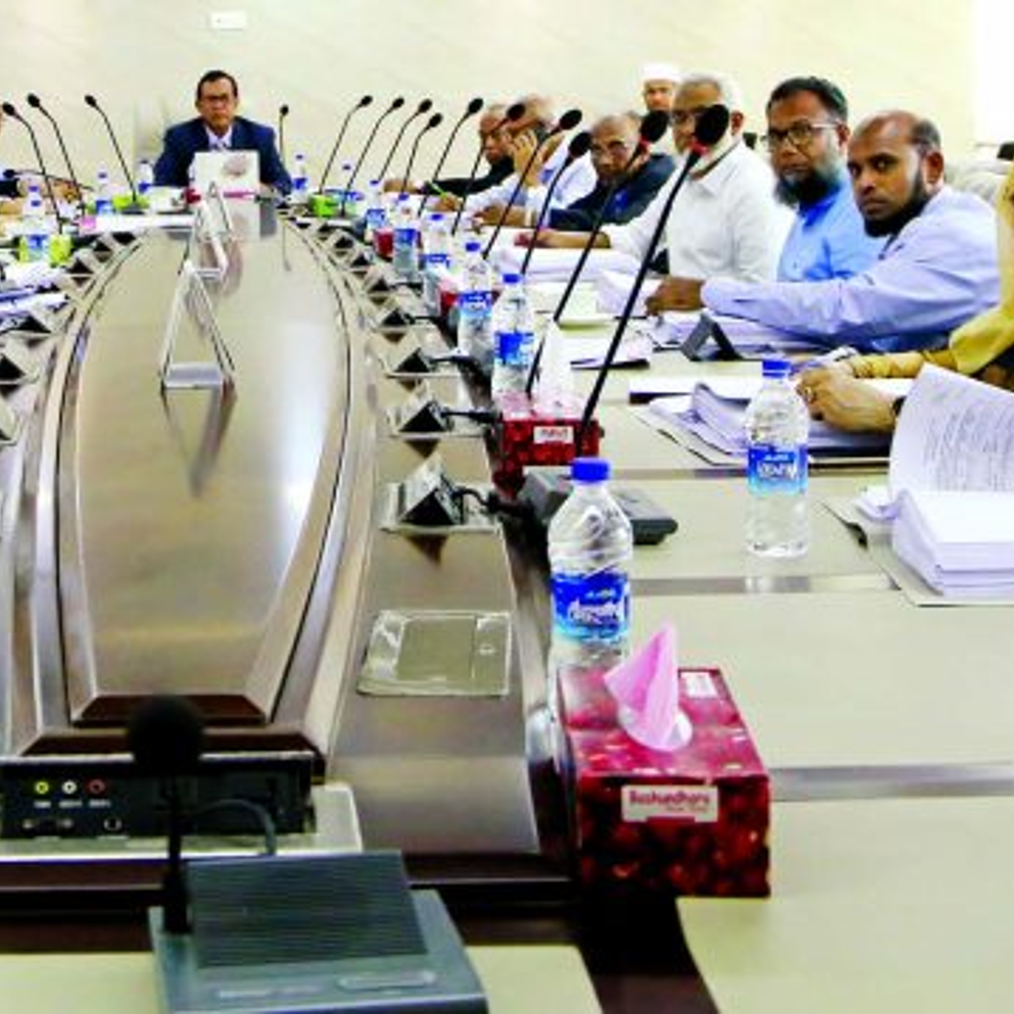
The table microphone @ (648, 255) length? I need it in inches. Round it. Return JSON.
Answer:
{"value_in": 16}
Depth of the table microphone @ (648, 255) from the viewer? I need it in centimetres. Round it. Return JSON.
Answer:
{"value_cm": 338}
